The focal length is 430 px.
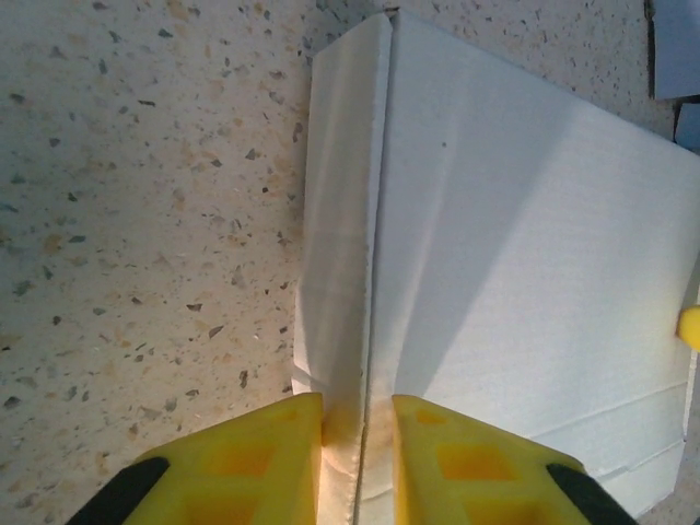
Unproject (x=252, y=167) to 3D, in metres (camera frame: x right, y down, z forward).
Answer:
(-0.023, -0.022, 0.101)

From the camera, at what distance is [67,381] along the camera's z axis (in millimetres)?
82

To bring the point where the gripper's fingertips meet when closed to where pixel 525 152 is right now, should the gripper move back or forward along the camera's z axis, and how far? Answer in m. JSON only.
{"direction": "forward", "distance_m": 0.017}

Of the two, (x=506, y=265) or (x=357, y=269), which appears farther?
(x=506, y=265)

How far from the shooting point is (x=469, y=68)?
0.095m

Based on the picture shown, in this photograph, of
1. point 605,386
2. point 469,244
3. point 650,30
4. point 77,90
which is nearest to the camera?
point 77,90

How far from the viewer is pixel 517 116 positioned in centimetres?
10.7

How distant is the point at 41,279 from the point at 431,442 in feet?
0.250

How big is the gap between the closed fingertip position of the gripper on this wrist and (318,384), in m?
0.012

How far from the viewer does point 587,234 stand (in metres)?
0.136

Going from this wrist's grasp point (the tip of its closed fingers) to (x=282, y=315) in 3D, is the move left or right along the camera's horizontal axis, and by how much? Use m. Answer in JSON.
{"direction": "left", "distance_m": 0.018}

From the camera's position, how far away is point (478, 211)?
0.103 meters

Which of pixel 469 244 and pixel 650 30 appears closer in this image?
pixel 469 244

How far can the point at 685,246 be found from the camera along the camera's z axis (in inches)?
7.57

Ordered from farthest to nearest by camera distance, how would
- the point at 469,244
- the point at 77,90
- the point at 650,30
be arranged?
1. the point at 650,30
2. the point at 469,244
3. the point at 77,90

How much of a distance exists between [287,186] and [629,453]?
0.197 m

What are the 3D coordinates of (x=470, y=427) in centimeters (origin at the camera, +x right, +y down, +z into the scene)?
(2.1, 2.9, 7.4)

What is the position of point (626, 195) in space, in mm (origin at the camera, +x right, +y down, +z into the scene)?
(97, -23, 148)

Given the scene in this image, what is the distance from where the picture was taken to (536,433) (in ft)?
0.449

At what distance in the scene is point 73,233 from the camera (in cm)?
8.1

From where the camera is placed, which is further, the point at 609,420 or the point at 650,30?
the point at 650,30

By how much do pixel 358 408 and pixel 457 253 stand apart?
0.042 meters

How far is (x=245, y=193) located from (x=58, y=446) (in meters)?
0.064

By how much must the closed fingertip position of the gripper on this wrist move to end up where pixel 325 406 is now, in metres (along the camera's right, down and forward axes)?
(-0.007, -0.002, 0.003)

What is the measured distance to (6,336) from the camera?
0.076 m

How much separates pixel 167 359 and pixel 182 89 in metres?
0.058

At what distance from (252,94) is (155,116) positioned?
0.074ft
